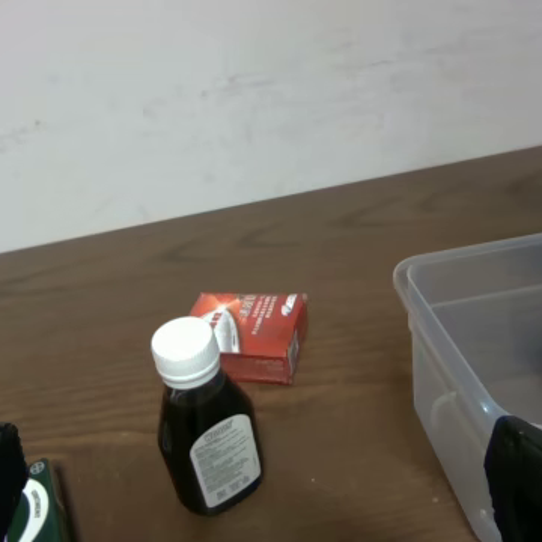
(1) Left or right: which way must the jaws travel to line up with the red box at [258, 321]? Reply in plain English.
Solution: Right, as far as I can tell.
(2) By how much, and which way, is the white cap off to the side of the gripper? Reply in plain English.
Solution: Just about 2.6 centimetres left.
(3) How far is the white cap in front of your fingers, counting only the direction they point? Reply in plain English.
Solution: 11.4 centimetres in the pointing direction.
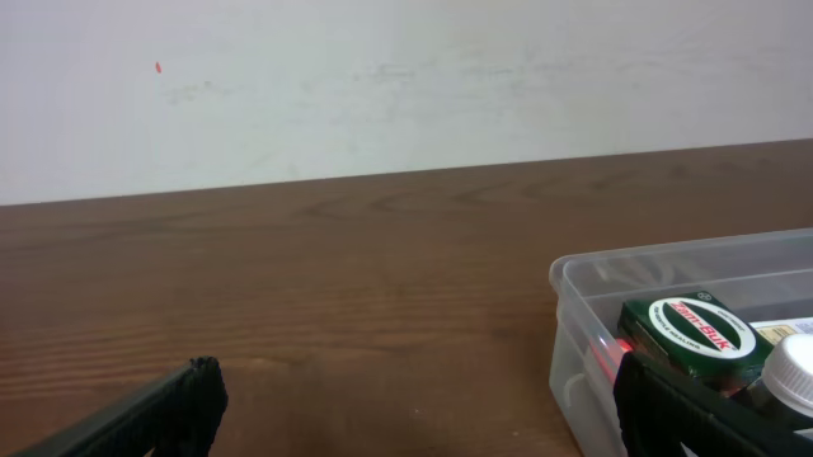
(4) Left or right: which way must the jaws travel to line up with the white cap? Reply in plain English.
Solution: Right, as far as I can tell.
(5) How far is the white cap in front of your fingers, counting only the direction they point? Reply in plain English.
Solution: 5.2 centimetres in the pointing direction.
